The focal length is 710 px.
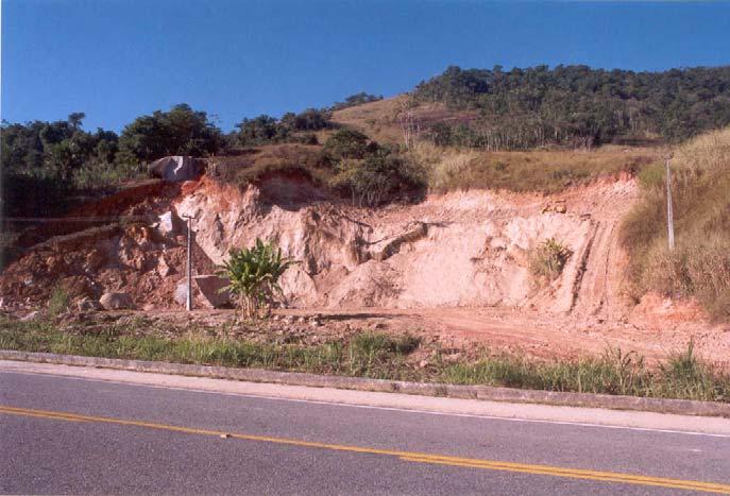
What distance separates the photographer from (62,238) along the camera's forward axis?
105 ft

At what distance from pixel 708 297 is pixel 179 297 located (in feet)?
66.4

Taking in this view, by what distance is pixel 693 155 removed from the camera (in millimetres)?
29016

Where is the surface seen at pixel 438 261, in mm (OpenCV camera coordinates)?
(3183, 600, 30750)

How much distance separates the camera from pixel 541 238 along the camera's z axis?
29828mm

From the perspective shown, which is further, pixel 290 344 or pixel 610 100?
pixel 610 100

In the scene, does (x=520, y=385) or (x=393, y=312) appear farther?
(x=393, y=312)

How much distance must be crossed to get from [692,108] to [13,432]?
6917 cm

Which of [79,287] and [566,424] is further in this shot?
[79,287]

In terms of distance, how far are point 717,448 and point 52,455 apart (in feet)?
23.3

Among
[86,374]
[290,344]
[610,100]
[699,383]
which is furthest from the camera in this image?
[610,100]

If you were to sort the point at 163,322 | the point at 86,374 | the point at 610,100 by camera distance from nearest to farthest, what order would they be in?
the point at 86,374 < the point at 163,322 < the point at 610,100

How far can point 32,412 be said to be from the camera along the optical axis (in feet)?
30.6

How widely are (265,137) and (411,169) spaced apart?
20332 millimetres

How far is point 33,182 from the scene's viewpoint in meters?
34.4

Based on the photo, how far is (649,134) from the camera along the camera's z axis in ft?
189

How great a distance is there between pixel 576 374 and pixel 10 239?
90.4 ft

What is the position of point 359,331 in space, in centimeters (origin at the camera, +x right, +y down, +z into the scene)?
(-15, 240, 2022)

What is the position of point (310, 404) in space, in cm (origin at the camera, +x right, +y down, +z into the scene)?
(-80, 231, 1047)

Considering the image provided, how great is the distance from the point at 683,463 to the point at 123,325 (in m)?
17.6

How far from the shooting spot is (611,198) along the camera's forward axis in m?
30.8

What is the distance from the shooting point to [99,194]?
35.1 metres

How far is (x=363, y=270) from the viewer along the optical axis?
31.2 m
